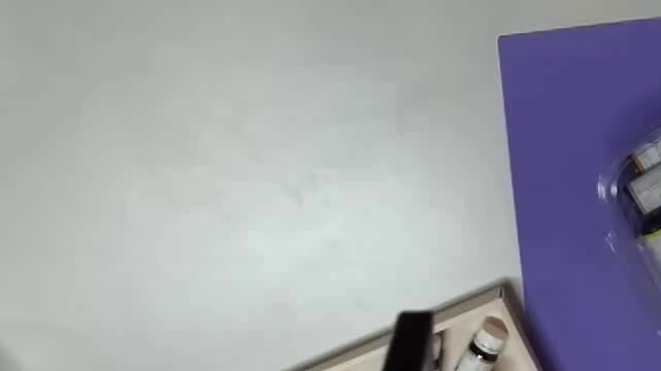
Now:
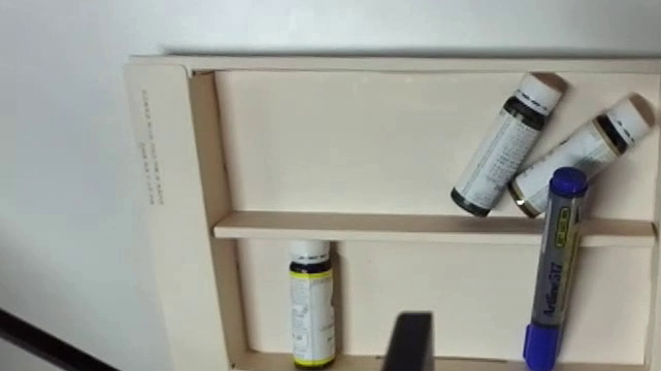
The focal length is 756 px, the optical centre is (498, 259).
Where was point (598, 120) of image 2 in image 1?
[470, 346]
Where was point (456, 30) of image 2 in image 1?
[357, 327]
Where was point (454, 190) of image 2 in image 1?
out of view
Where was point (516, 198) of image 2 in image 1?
out of view
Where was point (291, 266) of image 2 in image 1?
out of view
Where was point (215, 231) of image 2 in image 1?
out of view
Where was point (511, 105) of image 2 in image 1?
hidden
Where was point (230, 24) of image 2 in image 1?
out of view
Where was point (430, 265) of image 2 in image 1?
out of view
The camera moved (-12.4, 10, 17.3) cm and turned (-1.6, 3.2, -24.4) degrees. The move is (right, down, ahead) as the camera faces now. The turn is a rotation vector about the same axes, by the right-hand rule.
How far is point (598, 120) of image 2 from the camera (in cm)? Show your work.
Same point in image 1: (470, 346)
Lens distortion: small
Corrected for the turn = (470, 346) rotated by (1.6, -3.2, 24.4) degrees = (400, 297)
Disparity in x = 400 − 598 = -198 px
Pixels from centre = 400 − 498 = -98 px
Depth = (focal length × move right − pixels from centre × move ahead) / disparity = (756 × (-12.4) − (-98) × 17.3) / (-198) = (-9374.4 − (-1695.4)) / (-198) = -7679 / (-198) = 38.8 cm
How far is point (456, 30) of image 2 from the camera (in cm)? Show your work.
Same point in image 1: (357, 327)
Lens distortion: small
Corrected for the turn = (357, 327) rotated by (1.6, -3.2, 24.4) degrees = (303, 233)
Disparity in y = 233 − 30 = 203 px
Pixels from centre = 233 − 259 = -26 px
Depth = (focal length × move down − pixels from centre × move ahead) / disparity = (756 × 10 − (-26) × 17.3) / 203 = (7560 − (-449.8)) / 203 = 8009.8 / 203 = 39.5 cm
